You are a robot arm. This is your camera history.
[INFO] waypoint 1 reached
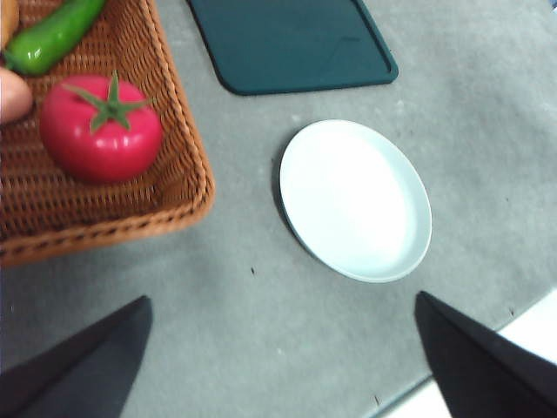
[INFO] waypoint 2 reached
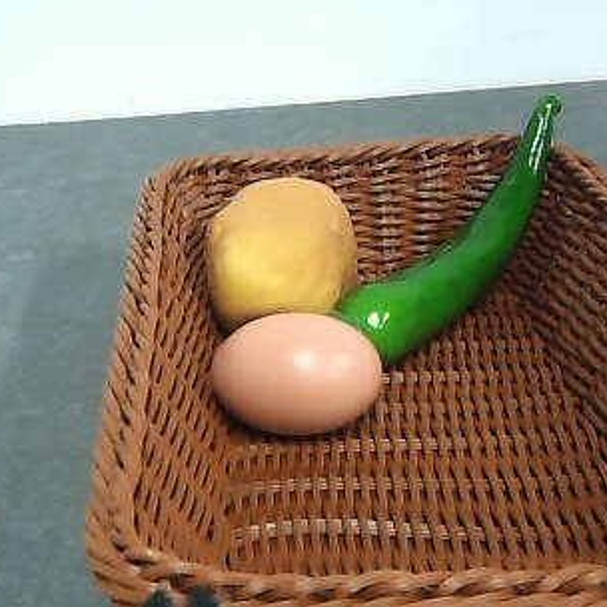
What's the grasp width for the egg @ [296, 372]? 0.042 m
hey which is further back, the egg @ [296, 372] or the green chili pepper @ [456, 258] The green chili pepper
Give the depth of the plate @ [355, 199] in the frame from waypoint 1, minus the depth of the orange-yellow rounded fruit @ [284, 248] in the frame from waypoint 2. 0.090 m
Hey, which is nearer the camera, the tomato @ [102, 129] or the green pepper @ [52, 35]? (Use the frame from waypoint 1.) The tomato
